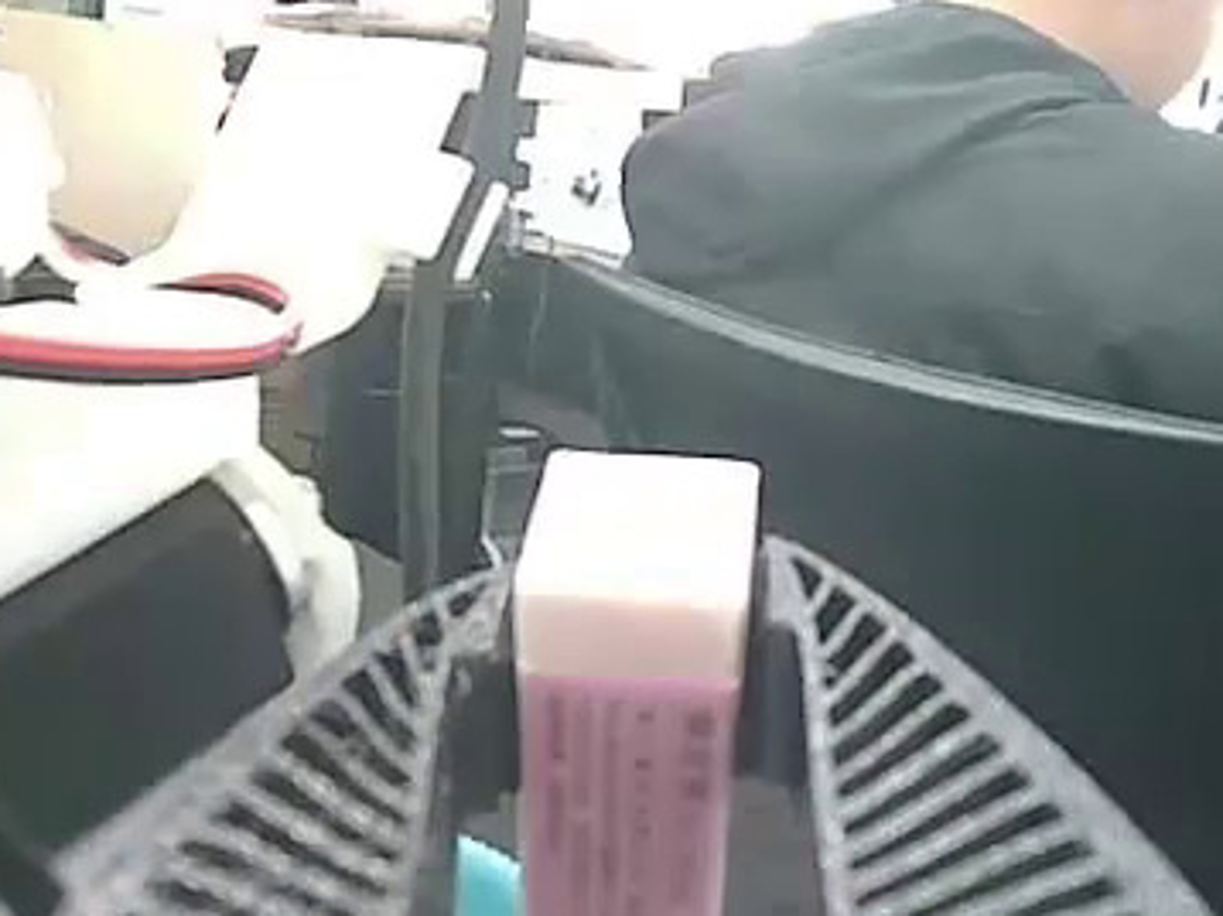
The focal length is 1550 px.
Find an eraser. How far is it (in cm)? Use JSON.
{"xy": [633, 811], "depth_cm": 12.5}
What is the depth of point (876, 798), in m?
0.097
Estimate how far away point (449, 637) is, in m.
0.114
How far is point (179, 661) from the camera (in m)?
0.142
